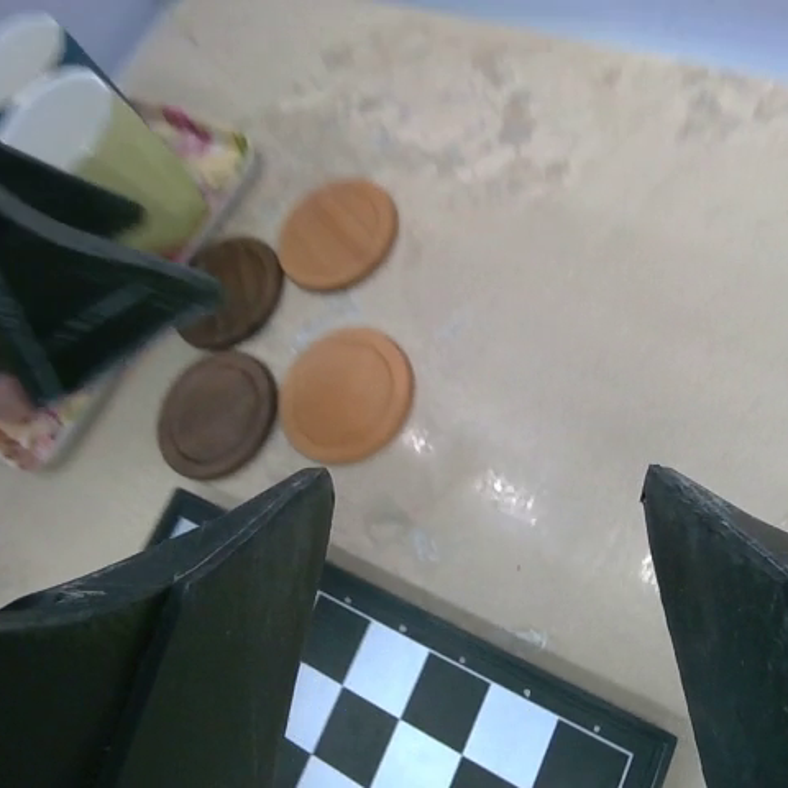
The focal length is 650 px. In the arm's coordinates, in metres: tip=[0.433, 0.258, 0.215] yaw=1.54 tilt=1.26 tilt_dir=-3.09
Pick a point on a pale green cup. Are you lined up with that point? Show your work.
Pale green cup: pixel (71, 122)
Spot straight below the gripper: (597, 576)
Error right in the image ≈ -0.306 m
Error up in the image ≈ 0.283 m
Image right, in the arm's axes = (cos(yaw), sin(yaw)) = (cos(1.54), sin(1.54)) = (0.031, 1.000)
Image up, in the arm's axes = (-sin(yaw), cos(yaw)) = (-1.000, 0.031)
Move = error right × image right + error up × image up = -0.306 × (0.031, 1.000) + 0.283 × (-1.000, 0.031) = (-0.292, -0.297) m
New position = tip + move = (0.433, 0.258) + (-0.292, -0.297) = (0.141, -0.039) m
Distance to move = √((-0.292)² + (-0.297)²) = 0.417 m
Lined up (within 0.02 m)? 0.417 ≥ 0.02, so no
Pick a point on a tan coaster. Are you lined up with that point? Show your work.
Tan coaster: pixel (348, 386)
Spot straight below the gripper: (597, 576)
Error right in the image ≈ -0.148 m
Error up in the image ≈ 0.121 m
Image right, in the arm's axes = (cos(yaw), sin(yaw)) = (cos(1.54), sin(1.54)) = (0.031, 1.000)
Image up, in the arm's axes = (-sin(yaw), cos(yaw)) = (-1.000, 0.031)
Move = error right × image right + error up × image up = -0.148 × (0.031, 1.000) + 0.121 × (-1.000, 0.031) = (-0.126, -0.144) m
New position = tip + move = (0.433, 0.258) + (-0.126, -0.144) = (0.307, 0.114) m
Distance to move = √((-0.126)² + (-0.144)²) = 0.191 m
Lined up (within 0.02 m)? 0.191 ≥ 0.02, so no
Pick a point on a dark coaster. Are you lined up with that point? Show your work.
Dark coaster: pixel (245, 266)
Spot straight below the gripper: (597, 576)
Error right in the image ≈ -0.237 m
Error up in the image ≈ 0.223 m
Image right, in the arm's axes = (cos(yaw), sin(yaw)) = (cos(1.54), sin(1.54)) = (0.031, 1.000)
Image up, in the arm's axes = (-sin(yaw), cos(yaw)) = (-1.000, 0.031)
Move = error right × image right + error up × image up = -0.237 × (0.031, 1.000) + 0.223 × (-1.000, 0.031) = (-0.230, -0.230) m
New position = tip + move = (0.433, 0.258) + (-0.230, -0.230) = (0.203, 0.028) m
Distance to move = √((-0.230)² + (-0.230)²) = 0.325 m
Lined up (within 0.02 m)? 0.325 ≥ 0.02, so no
